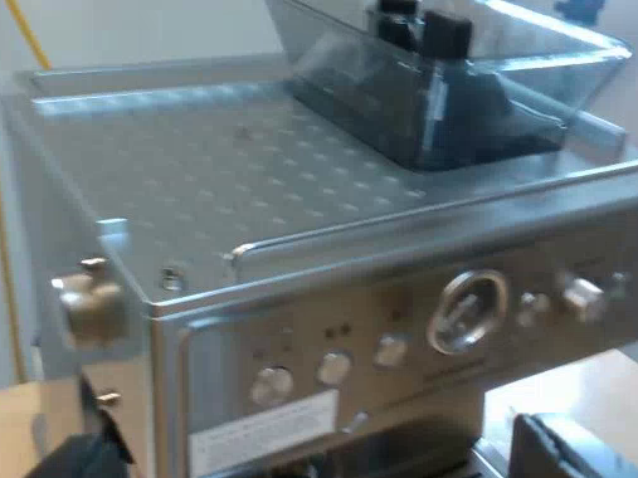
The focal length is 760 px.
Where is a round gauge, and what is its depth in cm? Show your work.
Position in the image: (475, 303)
Opposite edges: (453, 353), (489, 270)
Span in pixels = √((489 − 453)² + (353 − 270)²) = 90 px
Real span ≈ 4.4 cm
Depth = focal length × real span ÷ span in pixels = 760 × 4.4 ÷ 90 = 37.2 cm
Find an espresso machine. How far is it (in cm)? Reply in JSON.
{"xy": [298, 253], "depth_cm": 29.3}
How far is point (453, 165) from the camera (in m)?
0.383
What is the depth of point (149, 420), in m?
0.299
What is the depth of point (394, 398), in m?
0.353
